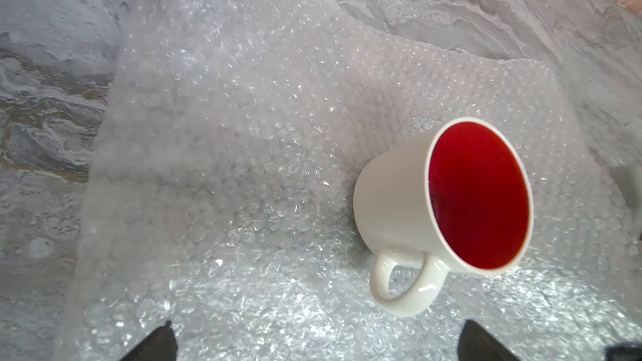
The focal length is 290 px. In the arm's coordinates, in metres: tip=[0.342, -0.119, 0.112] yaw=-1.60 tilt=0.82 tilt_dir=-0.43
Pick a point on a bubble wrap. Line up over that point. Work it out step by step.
Bubble wrap: at (261, 95)
Spot straight below the gripper: (257, 297)
Gap right in the image: about -0.005 m
Gap up in the image: about 0.130 m
Image right, in the arm's axes = (cos(yaw), sin(yaw)) = (cos(-1.60), sin(-1.60)) = (-0.029, -1.000)
Image up, in the arm's axes = (-sin(yaw), cos(yaw)) = (1.000, -0.029)
Move = gap right * image right + gap up * image up = -0.005 * (-0.029, -1.000) + 0.130 * (1.000, -0.029) = (0.130, 0.001) m
Target = tip + move = (0.342, -0.119) + (0.130, 0.001) = (0.472, -0.118) m
Distance to move = sqrt(0.130^2 + 0.001^2) = 0.130 m
Lined up to begin with (within 0.02 m)? 0.130 >= 0.02, so no
